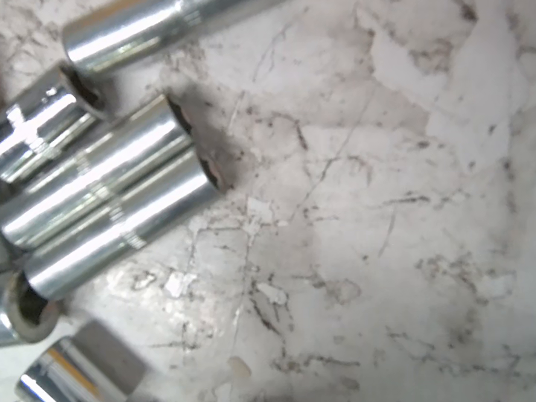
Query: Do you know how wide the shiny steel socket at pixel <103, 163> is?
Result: 1.4 centimetres
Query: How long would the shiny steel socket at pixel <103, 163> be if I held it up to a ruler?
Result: 4.8 centimetres
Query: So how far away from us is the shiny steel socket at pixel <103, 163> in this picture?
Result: 8.6 centimetres
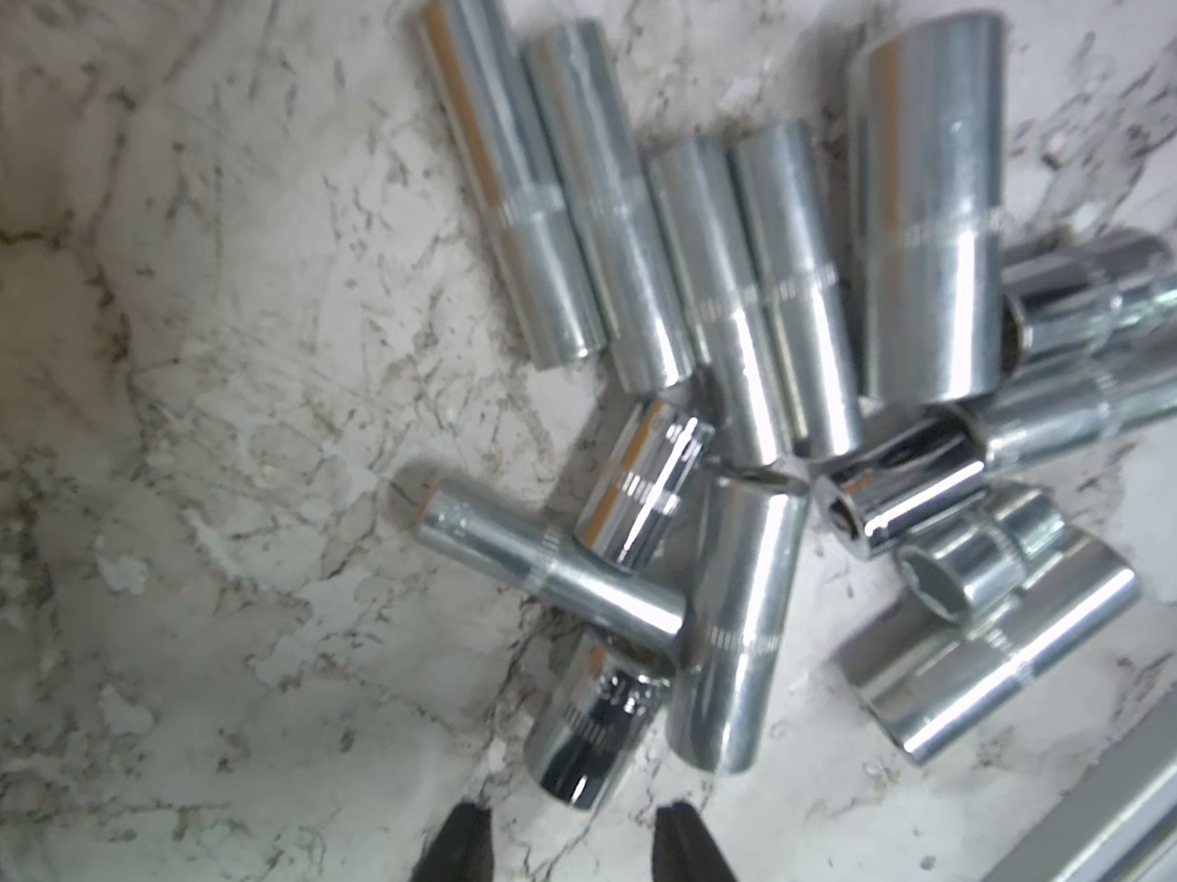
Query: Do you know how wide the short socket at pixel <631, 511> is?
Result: 1.2 centimetres
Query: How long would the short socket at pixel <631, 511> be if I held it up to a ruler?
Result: 2.4 centimetres
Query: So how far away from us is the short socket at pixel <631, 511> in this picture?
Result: 9.1 centimetres
